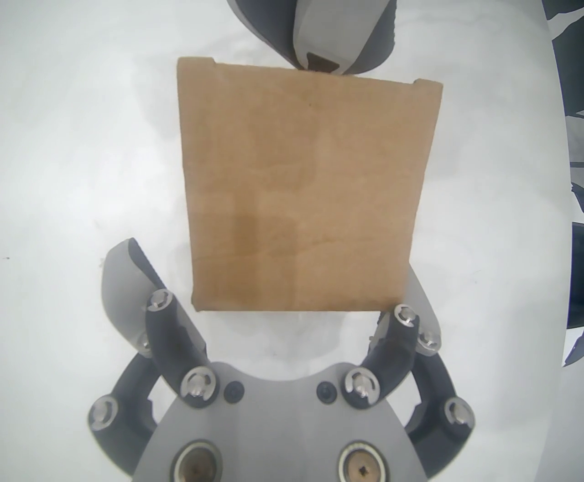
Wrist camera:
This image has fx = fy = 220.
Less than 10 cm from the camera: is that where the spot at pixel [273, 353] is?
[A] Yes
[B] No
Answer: [B] No
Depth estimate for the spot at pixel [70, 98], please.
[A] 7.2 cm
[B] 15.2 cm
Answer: [B] 15.2 cm
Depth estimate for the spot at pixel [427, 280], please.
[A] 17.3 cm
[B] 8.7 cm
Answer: [A] 17.3 cm
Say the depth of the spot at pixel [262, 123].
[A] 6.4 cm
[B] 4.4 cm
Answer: [A] 6.4 cm
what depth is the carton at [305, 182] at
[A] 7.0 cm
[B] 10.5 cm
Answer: [A] 7.0 cm
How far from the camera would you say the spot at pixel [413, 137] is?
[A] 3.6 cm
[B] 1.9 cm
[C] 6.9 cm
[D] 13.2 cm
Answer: [C] 6.9 cm
